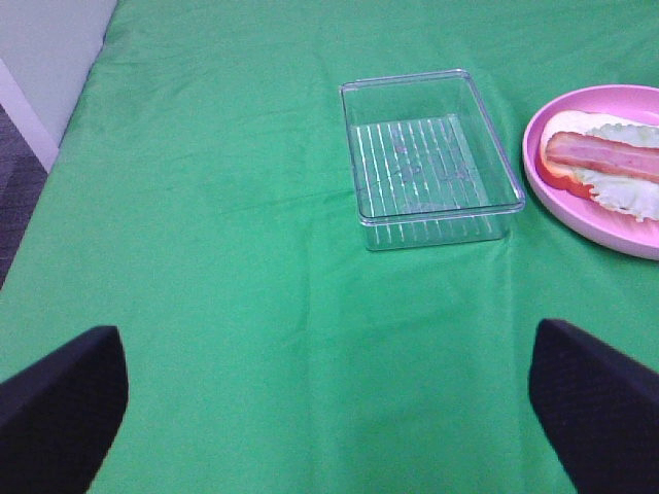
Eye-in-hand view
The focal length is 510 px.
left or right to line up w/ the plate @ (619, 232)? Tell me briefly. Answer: I'd say right.
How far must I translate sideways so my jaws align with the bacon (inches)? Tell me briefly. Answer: 8.7 inches to the right, roughly.
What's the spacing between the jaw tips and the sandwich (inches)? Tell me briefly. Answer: Looks like 16.4 inches.
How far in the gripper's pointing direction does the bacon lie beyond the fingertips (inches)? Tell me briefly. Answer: 13.7 inches in the pointing direction.
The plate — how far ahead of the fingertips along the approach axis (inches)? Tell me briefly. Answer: 11.5 inches.
